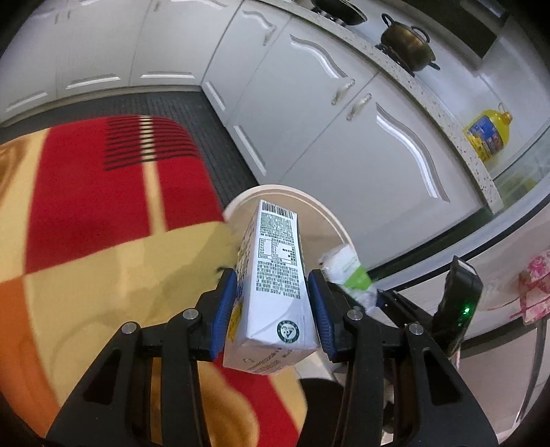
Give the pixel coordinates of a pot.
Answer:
(406, 48)

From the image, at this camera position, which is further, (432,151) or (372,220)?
(372,220)

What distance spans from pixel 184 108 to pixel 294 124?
718 millimetres

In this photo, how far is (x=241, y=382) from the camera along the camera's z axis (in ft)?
0.425

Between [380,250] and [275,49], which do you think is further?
[275,49]

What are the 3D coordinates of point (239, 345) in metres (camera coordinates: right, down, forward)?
(-0.014, 0.053, 0.082)

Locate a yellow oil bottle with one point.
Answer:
[488,134]

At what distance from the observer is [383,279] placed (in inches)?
21.70

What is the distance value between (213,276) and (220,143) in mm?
959

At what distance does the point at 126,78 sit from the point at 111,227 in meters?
1.211

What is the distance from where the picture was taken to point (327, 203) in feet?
2.232

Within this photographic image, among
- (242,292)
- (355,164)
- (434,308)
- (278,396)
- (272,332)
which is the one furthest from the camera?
(355,164)

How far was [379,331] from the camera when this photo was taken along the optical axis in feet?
0.210

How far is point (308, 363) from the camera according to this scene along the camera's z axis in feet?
2.207

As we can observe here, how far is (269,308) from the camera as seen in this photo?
0.091 meters

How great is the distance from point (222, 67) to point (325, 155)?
2.665ft

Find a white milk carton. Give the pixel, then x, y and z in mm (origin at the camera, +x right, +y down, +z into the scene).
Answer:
(278,261), at (4, 21, 117)

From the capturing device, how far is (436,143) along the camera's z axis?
0.372 metres

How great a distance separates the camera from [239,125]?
3.016ft

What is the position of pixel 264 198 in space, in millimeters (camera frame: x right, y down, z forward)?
(-12, -44, 354)
